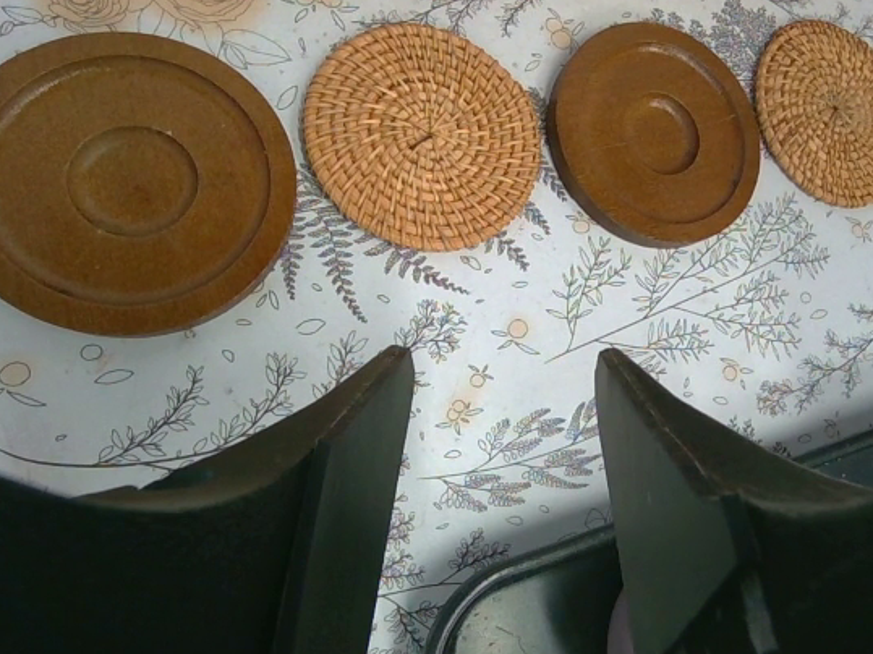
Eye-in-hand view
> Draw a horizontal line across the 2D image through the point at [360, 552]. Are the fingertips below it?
no
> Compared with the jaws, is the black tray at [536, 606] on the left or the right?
right
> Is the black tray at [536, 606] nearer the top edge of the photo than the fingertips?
no
